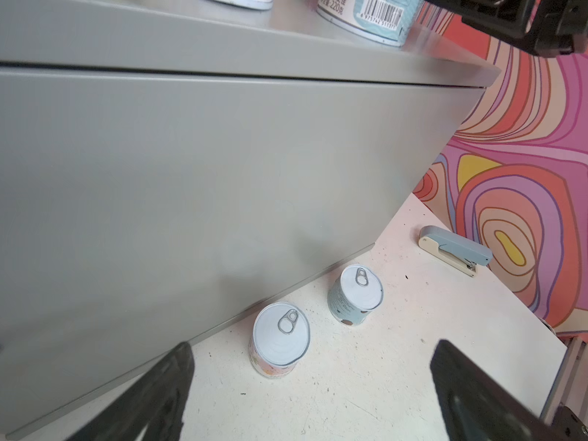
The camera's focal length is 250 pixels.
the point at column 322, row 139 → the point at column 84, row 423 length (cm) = 36.4
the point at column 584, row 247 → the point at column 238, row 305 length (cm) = 68.9
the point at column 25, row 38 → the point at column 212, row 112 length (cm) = 6.4
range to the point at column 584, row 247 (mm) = 463
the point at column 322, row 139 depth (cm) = 19.2
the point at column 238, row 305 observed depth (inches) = 13.4
